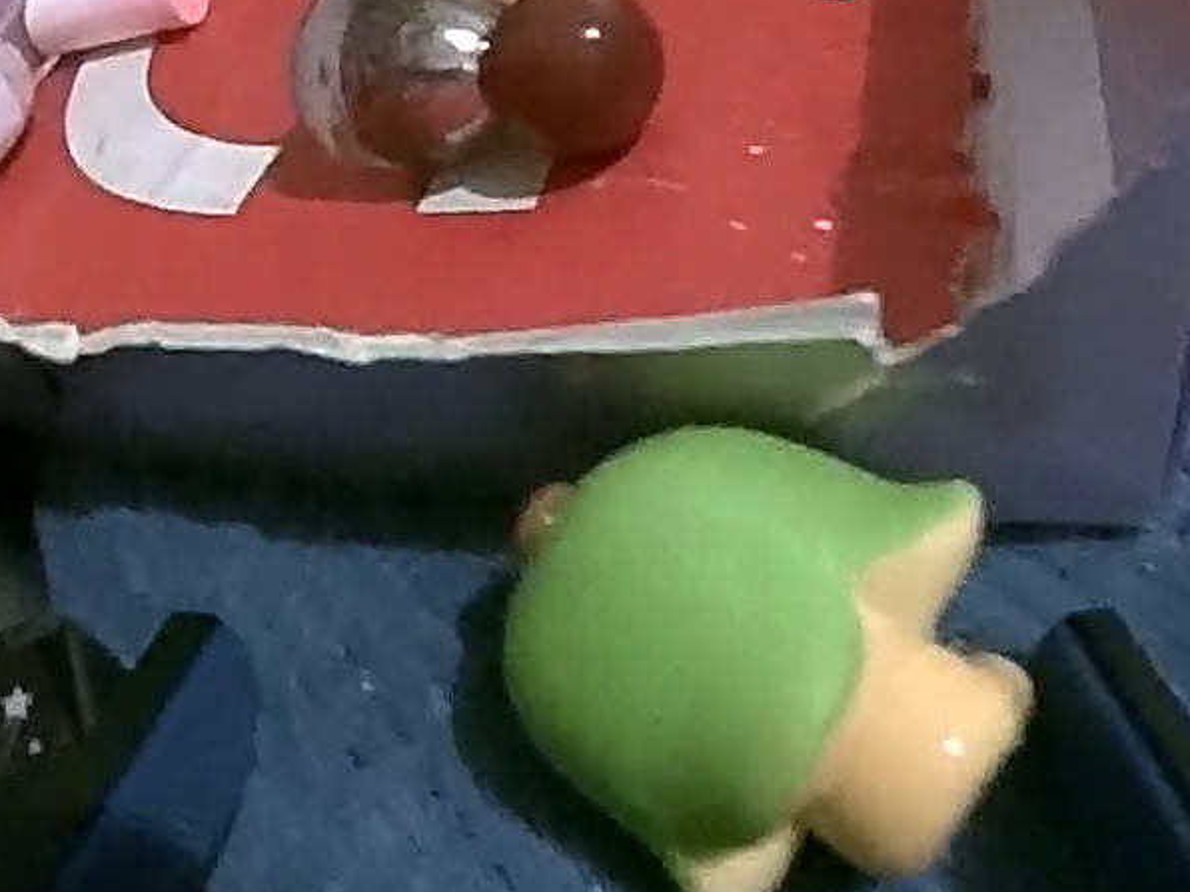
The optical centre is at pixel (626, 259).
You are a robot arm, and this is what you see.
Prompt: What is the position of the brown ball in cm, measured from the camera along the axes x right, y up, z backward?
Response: (-0.9, 3.3, -17.3)

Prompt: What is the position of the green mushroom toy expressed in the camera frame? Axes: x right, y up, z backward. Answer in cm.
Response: (0.8, -2.9, -9.5)

